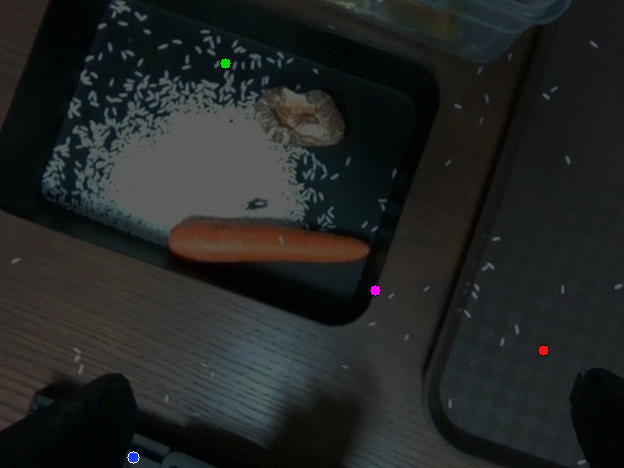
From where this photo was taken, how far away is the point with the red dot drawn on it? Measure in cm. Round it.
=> 33
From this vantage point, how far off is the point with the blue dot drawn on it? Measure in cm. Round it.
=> 32
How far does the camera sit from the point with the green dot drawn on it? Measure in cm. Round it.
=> 35
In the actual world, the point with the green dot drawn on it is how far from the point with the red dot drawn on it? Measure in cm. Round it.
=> 32
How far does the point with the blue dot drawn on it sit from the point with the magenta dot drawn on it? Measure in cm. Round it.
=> 20
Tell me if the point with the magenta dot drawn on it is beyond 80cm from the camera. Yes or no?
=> No.
